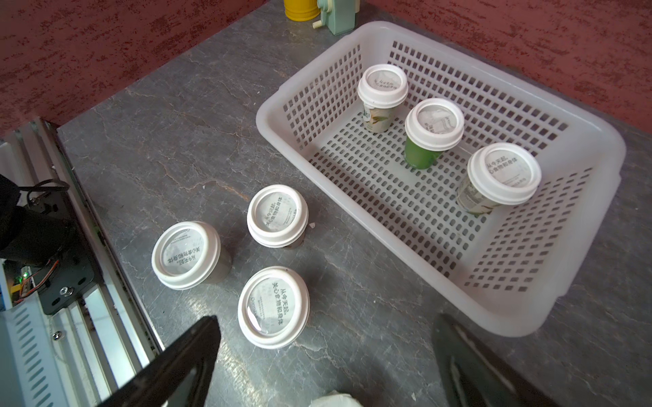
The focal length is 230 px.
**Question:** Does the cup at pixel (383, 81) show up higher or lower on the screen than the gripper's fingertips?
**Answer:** higher

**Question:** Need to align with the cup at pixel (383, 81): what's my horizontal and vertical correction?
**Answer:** right by 0.088m and up by 0.083m

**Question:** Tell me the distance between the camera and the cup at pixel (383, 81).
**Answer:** 0.339m

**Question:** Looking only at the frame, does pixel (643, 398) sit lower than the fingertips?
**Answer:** yes

